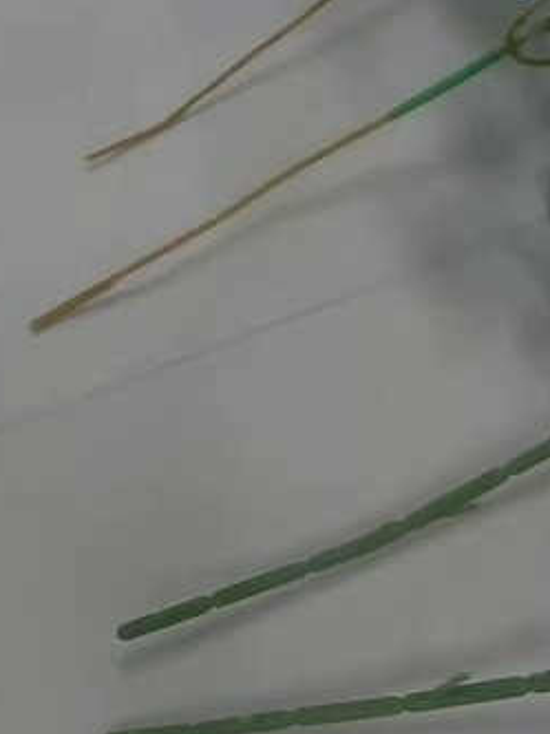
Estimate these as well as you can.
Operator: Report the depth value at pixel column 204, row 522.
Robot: I'd say 11.5 inches.
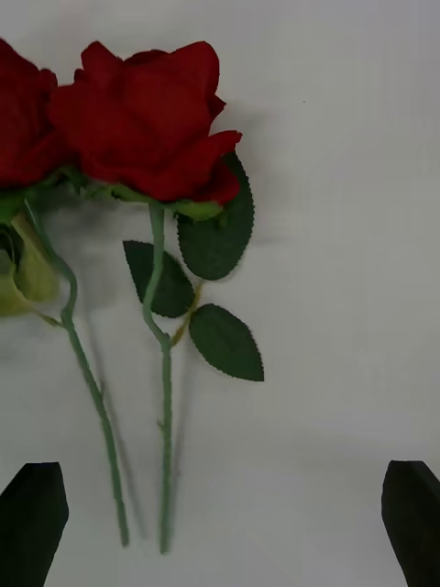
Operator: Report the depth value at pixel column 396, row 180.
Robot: I'd say 7.5 inches.
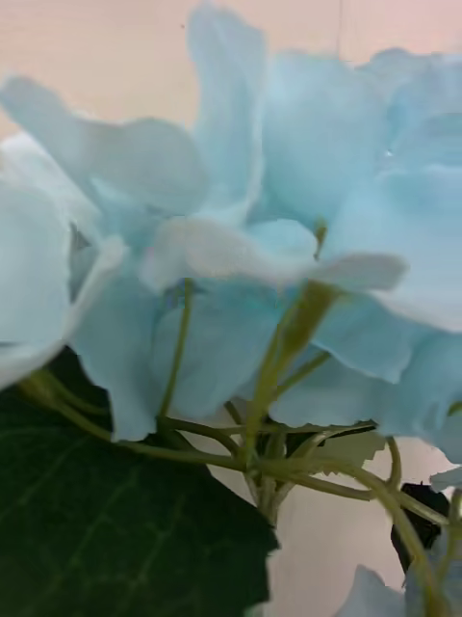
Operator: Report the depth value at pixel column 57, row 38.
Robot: I'd say 3.8 inches.
